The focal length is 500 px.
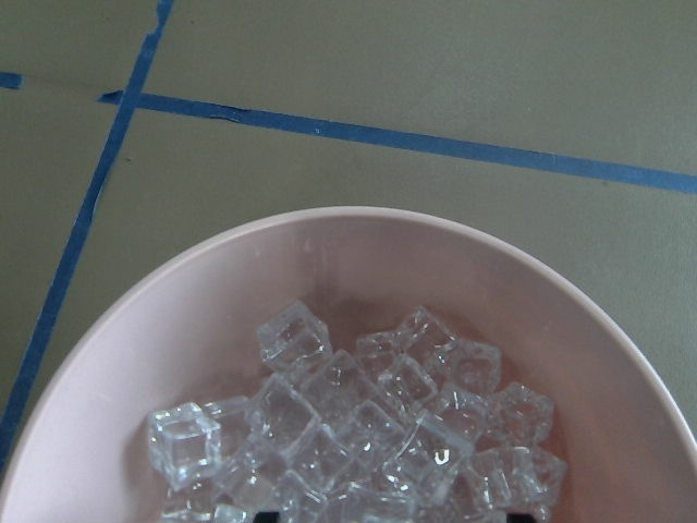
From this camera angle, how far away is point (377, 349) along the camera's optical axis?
0.681ft

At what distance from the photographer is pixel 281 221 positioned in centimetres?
16.3

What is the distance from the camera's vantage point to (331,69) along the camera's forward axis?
29.0cm

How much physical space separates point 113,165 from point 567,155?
0.25 m

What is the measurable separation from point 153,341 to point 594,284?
0.20m

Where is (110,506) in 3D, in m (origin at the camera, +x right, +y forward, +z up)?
(-0.086, 0.181, -0.089)

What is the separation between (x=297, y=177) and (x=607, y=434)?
0.19m

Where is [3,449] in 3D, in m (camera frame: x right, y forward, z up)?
(-0.168, 0.244, -0.092)

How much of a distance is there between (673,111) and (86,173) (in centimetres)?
32.3

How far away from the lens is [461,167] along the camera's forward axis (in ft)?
0.88

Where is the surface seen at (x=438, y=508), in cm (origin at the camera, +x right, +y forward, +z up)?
(3.2, 18.4, -9.1)

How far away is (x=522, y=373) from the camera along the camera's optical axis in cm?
19.6

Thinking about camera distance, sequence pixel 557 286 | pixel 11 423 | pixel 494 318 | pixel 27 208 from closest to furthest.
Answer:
pixel 557 286
pixel 494 318
pixel 11 423
pixel 27 208

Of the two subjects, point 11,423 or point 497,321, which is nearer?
point 497,321

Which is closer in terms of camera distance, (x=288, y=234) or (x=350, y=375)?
(x=288, y=234)

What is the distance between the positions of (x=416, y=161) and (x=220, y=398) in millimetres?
155

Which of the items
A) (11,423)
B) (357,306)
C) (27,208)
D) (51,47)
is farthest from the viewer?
(51,47)

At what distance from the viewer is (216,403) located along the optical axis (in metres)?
0.20

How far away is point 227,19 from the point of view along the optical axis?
0.30 m

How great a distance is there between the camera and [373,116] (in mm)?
280

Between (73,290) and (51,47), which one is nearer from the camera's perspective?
(73,290)

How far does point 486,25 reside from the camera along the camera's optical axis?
0.29 m

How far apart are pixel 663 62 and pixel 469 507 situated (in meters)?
0.26
